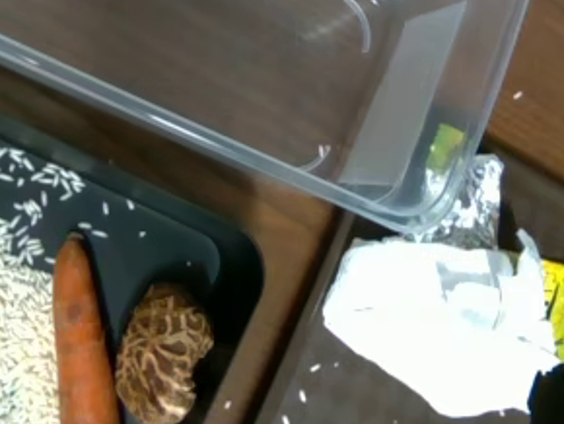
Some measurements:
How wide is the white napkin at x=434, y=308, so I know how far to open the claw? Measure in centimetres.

10.6 cm

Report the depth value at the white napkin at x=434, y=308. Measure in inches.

12.2 in

